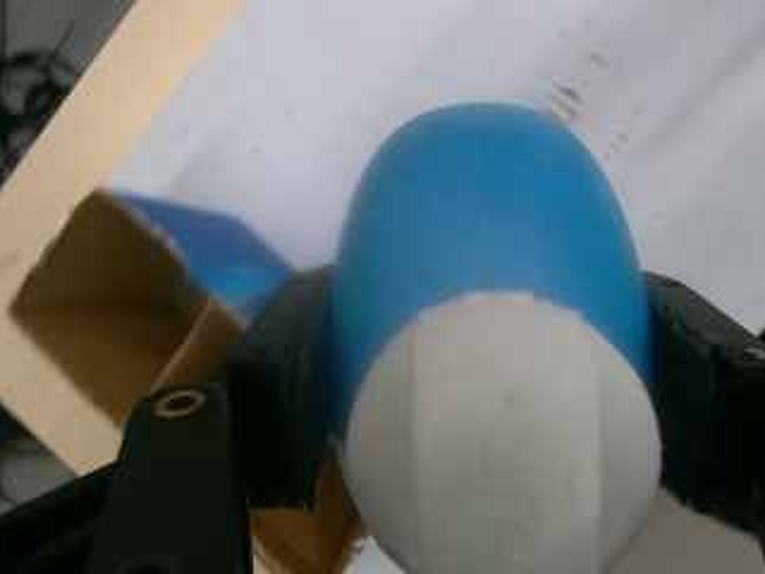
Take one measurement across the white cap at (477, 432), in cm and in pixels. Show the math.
True span: about 4.0 cm
Endpoints: (350, 432), (656, 432)
Span in the image = 656 - 350 = 306 px
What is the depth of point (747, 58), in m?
0.398
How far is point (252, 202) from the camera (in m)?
0.452
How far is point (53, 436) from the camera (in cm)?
51.1
